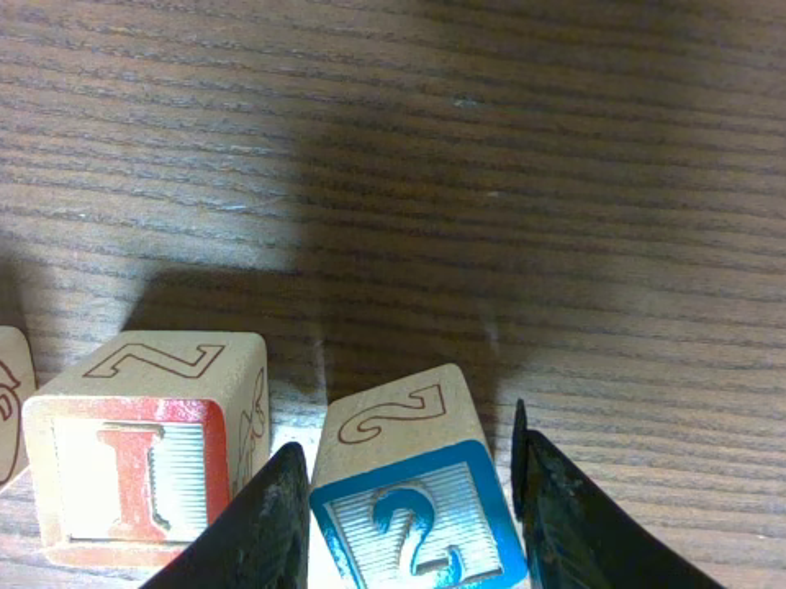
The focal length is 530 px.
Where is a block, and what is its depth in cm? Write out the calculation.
Pixel: (408, 501)
Edge pixels: (320, 527), (495, 469)
Apparent span = sqrt((495 - 320)**2 + (527 - 469)**2) = 184 px
True span ~ 2.9 cm
Depth = focal length * true span / apparent span = 530 * 2.9 / 184 = 8.4 cm
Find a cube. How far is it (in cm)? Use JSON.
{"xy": [146, 422], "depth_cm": 7.9}
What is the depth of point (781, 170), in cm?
10.3
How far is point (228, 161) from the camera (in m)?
0.10
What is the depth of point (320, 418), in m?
0.11
